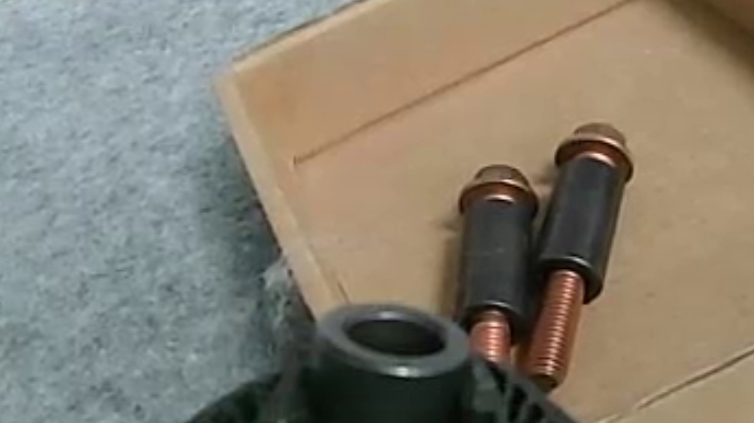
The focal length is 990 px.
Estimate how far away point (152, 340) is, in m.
0.268
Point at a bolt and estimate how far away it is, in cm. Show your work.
Pixel: (592, 156)
Edge pixels: (537, 249), (605, 263)
Size in pixels = √((605 - 537)² + (263 - 249)²) = 69 px
True size ≈ 1.7 cm
Distance from the camera = focal length × true size / size in pixels = 990 × 1.7 / 69 = 24.4 cm
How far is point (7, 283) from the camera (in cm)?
29.9
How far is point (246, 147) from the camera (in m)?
0.251
